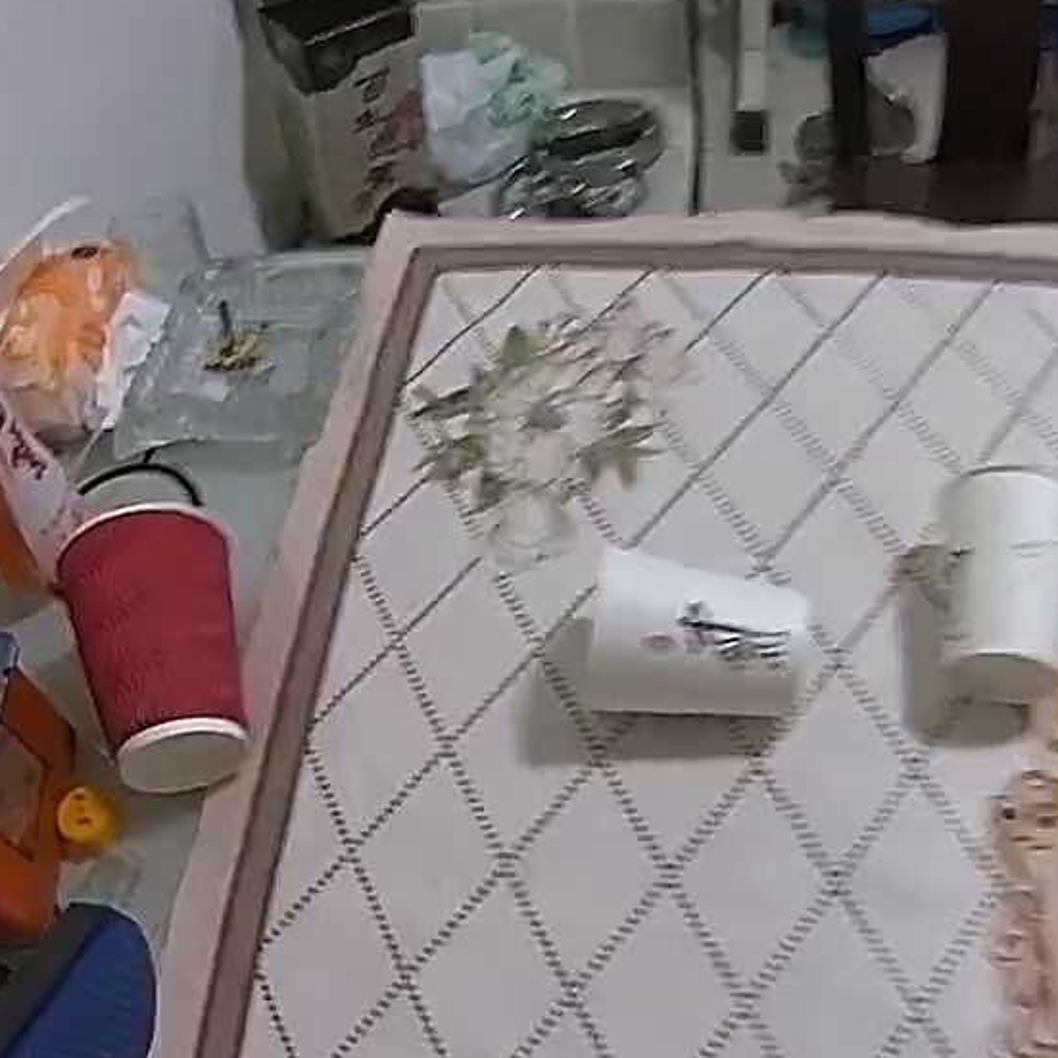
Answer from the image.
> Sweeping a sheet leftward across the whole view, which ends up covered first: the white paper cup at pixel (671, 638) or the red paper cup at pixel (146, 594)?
The white paper cup
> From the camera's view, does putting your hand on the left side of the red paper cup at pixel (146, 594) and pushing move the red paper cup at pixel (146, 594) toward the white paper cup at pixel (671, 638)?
Yes
